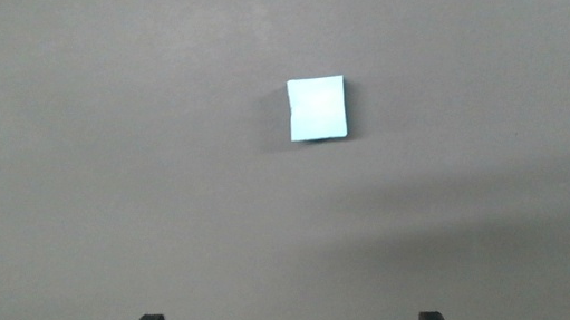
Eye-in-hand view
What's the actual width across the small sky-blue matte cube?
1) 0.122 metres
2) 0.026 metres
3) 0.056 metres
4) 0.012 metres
3
